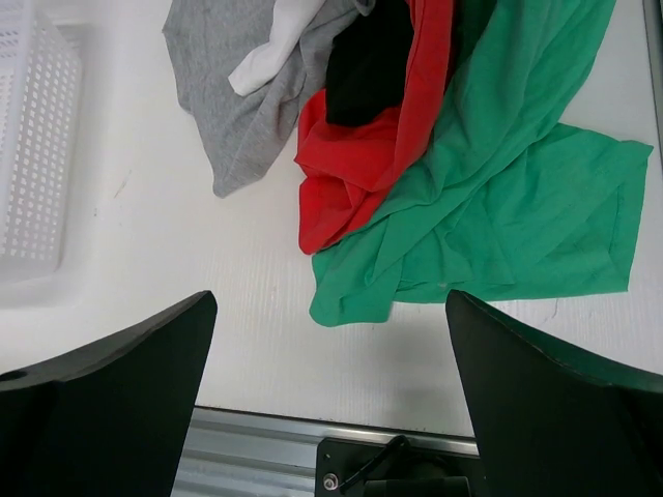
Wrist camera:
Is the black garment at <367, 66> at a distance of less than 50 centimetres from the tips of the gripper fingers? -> yes
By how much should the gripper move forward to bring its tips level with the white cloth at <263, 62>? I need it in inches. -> 12.7 inches
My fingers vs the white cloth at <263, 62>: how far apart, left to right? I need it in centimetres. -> 6.8 centimetres to the left
